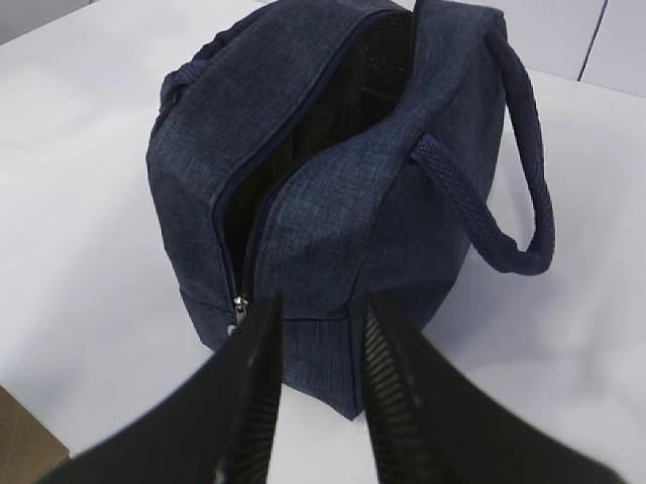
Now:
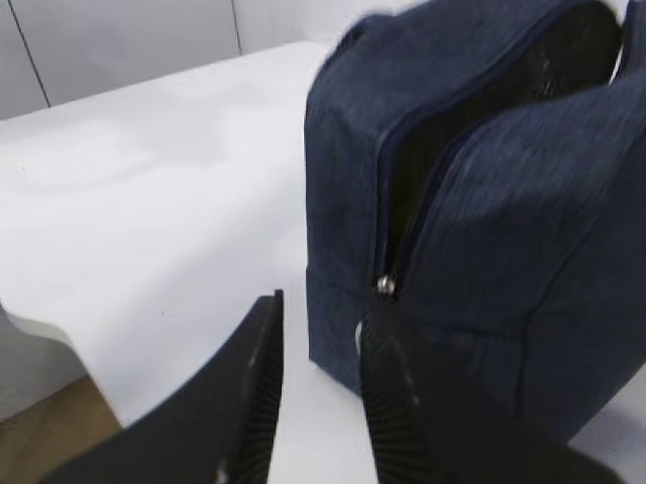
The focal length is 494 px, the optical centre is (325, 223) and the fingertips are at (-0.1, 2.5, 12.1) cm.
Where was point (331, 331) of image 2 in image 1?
[211, 330]
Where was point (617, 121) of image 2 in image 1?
[372, 179]
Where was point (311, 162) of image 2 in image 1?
[162, 216]
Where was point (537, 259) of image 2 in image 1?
[338, 276]
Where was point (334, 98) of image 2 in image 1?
[168, 165]
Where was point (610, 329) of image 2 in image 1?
[407, 296]
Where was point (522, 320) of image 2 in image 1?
[342, 308]
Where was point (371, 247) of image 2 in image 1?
[224, 278]
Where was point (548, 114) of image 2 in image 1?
[331, 170]
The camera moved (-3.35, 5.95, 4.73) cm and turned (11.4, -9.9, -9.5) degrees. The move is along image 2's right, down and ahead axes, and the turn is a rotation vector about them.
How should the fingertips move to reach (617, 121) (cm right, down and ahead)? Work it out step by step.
Same point in image 1: (372, 179)
Lens distortion: small
Without the rotation = (372, 179) rotated by (-11.4, 9.9, 9.5) degrees = (459, 294)
Disparity in y = 294 - 121 = 173 px
Pixels from centre = 294 - 223 = 71 px
Depth = (focal length * move down - pixels from centre * move ahead) / disparity = (494 * 5.95 - 71 * 4.73) / 173 = (2939.3 - 335.83) / 173 = 2603.47 / 173 = 15.0 cm
Right of the camera = (x - centre x) * depth / focal length = (617 - 325) * 15.0 / 494 = 8.9 cm
Down from the camera = (y - centre y) * depth / focal length = (121 - 223) * 15.0 / 494 = -3.1 cm
Offset = (right, down, depth) - fingertips = (8.9, -3.1, 15.0) - (-0.1, 2.5, 12.1) = (9.0, -5.6, 2.9) cm
Between the fingers? no
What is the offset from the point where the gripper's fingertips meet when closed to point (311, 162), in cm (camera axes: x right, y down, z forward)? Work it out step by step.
Same point in image 1: (162, 216)
Lens distortion: small
Without the rotation = (162, 216) rotated by (-11.4, 9.9, 9.5) degrees = (246, 294)
Disparity in y = 294 - 162 = 132 px
Pixels from centre = 294 - 223 = 71 px
Depth = (focal length * move down - pixels from centre * move ahead) / disparity = (494 * 5.95 - 71 * 4.73) / 132 = (2939.3 - 335.83) / 132 = 2603.47 / 132 = 19.7 cm
Right of the camera = (x - centre x) * depth / focal length = (311 - 325) * 19.7 / 494 = -0.6 cm
Down from the camera = (y - centre y) * depth / focal length = (162 - 223) * 19.7 / 494 = -2.4 cm
Offset = (right, down, depth) - fingertips = (-0.6, -2.4, 19.7) - (-0.1, 2.5, 12.1) = (-0.5, -4.9, 7.6) cm
Between the fingers? no
